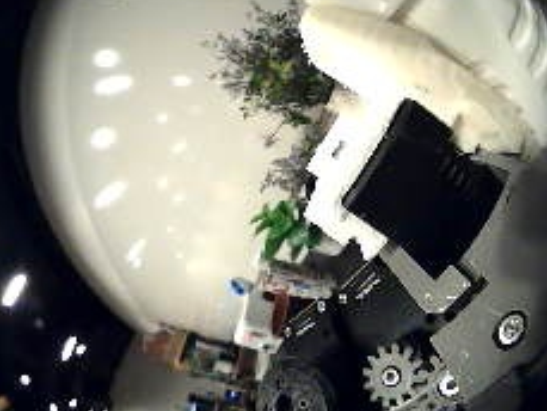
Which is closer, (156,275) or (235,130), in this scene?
(235,130)

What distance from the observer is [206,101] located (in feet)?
1.57

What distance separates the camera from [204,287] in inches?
44.43

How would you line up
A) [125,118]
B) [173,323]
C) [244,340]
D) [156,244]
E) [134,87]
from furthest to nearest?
[173,323] → [156,244] → [244,340] → [125,118] → [134,87]

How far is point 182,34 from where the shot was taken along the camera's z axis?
1.163ft

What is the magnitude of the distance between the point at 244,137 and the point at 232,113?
0.08m

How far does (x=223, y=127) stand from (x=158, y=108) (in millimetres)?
254

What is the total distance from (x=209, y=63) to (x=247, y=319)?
89.2 cm

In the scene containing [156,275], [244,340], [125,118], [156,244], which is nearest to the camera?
[125,118]

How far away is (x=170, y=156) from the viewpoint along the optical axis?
1.990 ft

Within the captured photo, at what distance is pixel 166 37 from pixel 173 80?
151 millimetres

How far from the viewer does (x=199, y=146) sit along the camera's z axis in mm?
572

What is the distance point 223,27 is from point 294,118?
0.36 m

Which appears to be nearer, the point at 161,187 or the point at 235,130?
the point at 235,130

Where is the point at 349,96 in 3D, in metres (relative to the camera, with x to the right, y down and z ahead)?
(0.159, -0.221, 0.312)

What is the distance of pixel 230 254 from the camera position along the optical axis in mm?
868

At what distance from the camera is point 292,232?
1.254ft

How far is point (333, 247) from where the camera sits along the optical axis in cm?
41.8

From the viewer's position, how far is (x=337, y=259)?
468mm

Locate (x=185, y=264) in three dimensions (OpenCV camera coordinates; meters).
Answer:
(-0.515, 0.355, 0.996)

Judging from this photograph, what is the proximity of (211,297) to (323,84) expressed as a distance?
137.4cm

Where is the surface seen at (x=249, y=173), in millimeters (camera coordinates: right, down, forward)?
(-81, -107, 602)

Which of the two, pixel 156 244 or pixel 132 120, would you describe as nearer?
pixel 132 120
